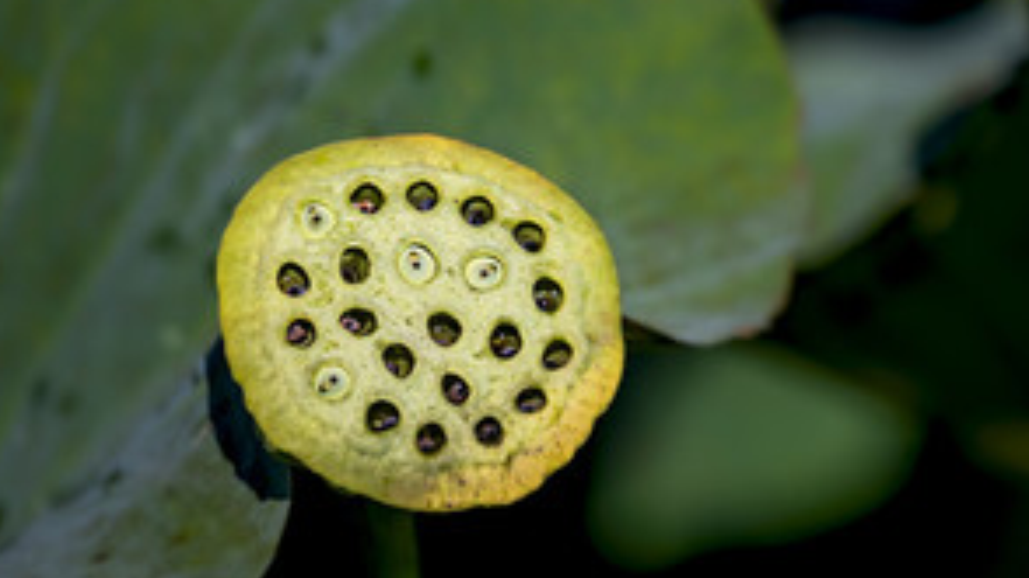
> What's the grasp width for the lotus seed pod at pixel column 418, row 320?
10 centimetres
